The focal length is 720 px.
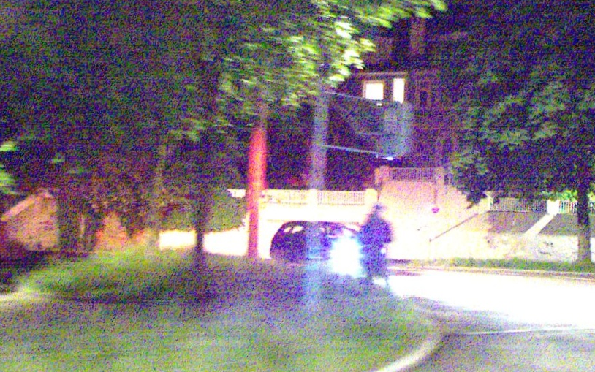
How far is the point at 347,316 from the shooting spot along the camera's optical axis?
28.2ft

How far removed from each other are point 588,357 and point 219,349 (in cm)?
436

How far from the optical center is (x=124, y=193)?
42055 millimetres

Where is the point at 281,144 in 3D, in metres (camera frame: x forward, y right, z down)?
(40.37, -0.77, -2.20)

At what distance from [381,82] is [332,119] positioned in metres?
4.03

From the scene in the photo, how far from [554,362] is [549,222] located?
97.3 feet

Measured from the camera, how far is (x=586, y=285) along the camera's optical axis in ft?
56.5

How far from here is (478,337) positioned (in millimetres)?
9336

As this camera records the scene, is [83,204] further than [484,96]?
Yes

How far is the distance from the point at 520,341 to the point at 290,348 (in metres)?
3.50

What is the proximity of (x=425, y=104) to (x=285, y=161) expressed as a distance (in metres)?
10.1

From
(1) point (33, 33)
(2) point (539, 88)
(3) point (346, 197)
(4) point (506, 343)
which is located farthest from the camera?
(3) point (346, 197)

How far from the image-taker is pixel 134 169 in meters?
41.0

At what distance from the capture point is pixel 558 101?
22.4 metres

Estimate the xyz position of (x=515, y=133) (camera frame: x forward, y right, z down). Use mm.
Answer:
(28083, 8740, -2022)

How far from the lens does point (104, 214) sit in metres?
43.2

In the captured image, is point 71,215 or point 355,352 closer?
point 355,352

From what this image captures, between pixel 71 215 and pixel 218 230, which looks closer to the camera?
pixel 218 230

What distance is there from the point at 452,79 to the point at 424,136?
16.6 metres

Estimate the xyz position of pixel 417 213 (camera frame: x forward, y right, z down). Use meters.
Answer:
(39.58, 6.76, 1.50)

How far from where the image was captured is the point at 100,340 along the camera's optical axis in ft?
23.8

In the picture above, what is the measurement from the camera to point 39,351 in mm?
6287

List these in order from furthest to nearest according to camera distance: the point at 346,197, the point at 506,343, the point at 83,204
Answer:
1. the point at 83,204
2. the point at 346,197
3. the point at 506,343
